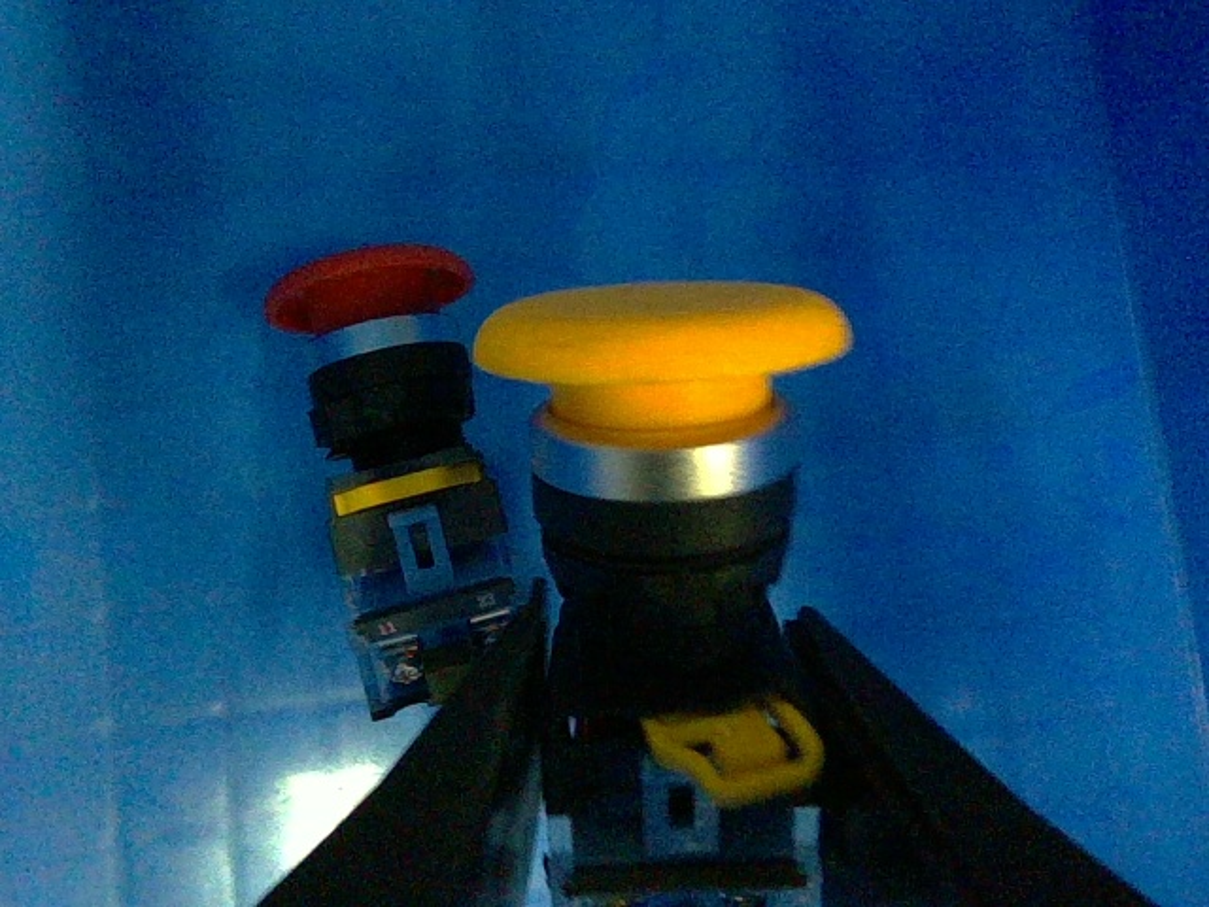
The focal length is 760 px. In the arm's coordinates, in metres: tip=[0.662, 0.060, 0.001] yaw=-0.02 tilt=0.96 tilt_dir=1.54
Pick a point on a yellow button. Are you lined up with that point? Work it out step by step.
Yellow button: pixel (662, 435)
Going straight down, the gripper lands at: (664, 631)
Error right in the picture ≈ -0.003 m
Error up in the picture ≈ 0.014 m
Picture right, in the arm's axes = (cos(yaw), sin(yaw)) = (cos(-0.02), sin(-0.02)) = (1.000, -0.020)
Picture up, in the arm's axes = (-sin(yaw), cos(yaw)) = (0.020, 1.000)
Move = error right × picture right + error up × picture up = -0.003 × (1.000, -0.020) + 0.014 × (0.020, 1.000) = (-0.003, 0.014) m
Goal = tip + move = (0.662, 0.060) + (-0.003, 0.014) = (0.659, 0.074) m
Length of the move = √((-0.003)² + 0.014²) = 0.014 m
Lined up (within 0.02 m)? 0.014 < 0.02, so yes
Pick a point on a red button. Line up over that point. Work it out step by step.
Red button: pixel (388, 405)
Going straight down, the gripper lands at: (664, 631)
Error right in the picture ≈ -0.048 m
Error up in the picture ≈ 0.045 m
Picture right, in the arm's axes = (cos(yaw), sin(yaw)) = (cos(-0.02), sin(-0.02)) = (1.000, -0.020)
Picture up, in the arm's axes = (-sin(yaw), cos(yaw)) = (0.020, 1.000)
Move = error right × picture right + error up × picture up = -0.048 × (1.000, -0.020) + 0.045 × (0.020, 1.000) = (-0.047, 0.046) m
Goal = tip + move = (0.662, 0.060) + (-0.047, 0.046) = (0.615, 0.106) m
Length of the move = √((-0.047)² + 0.046²) = 0.066 m
Lined up before the move (within 0.02 m)? 0.066 ≥ 0.02, so no
